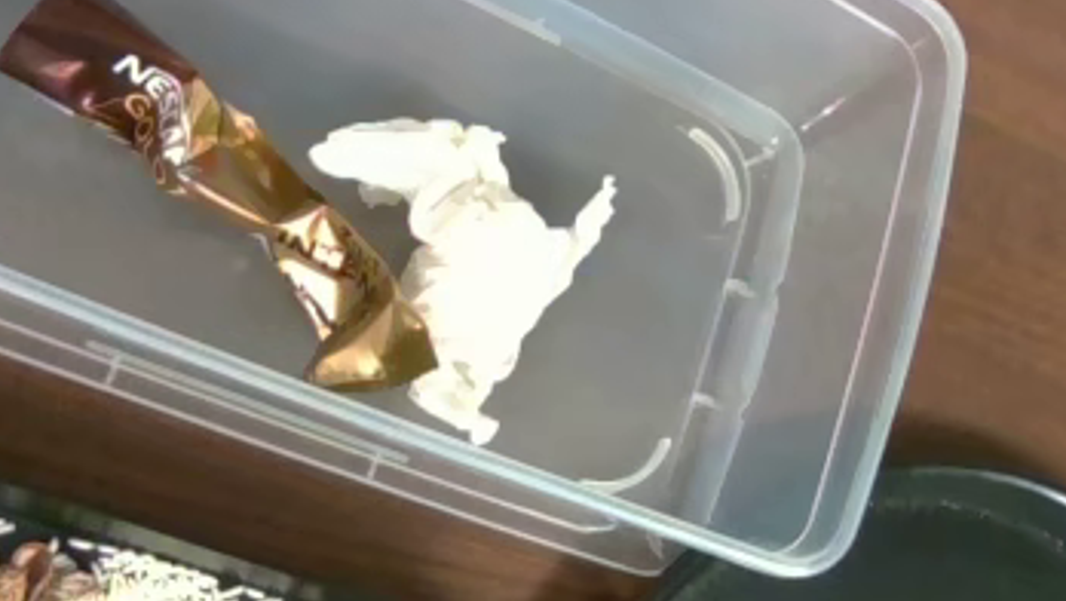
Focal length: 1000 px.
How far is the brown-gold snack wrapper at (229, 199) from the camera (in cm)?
27.5
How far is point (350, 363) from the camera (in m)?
0.29
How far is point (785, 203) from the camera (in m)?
0.39
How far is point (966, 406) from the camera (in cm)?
42.3
